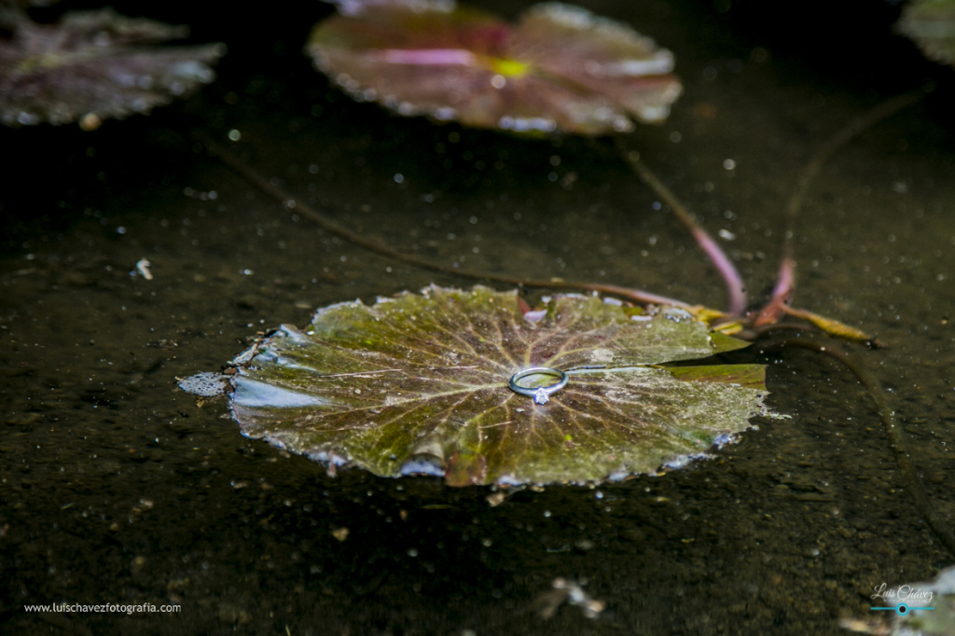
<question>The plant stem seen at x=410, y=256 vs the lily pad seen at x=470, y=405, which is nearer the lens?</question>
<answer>the lily pad</answer>
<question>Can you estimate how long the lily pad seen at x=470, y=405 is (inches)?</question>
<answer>about 6.7 inches</answer>
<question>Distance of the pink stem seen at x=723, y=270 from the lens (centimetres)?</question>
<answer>about 46.9 centimetres</answer>
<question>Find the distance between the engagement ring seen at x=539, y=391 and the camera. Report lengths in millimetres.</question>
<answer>about 359 millimetres</answer>
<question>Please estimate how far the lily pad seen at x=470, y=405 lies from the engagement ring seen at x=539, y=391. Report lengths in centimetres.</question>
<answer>about 2.4 centimetres</answer>
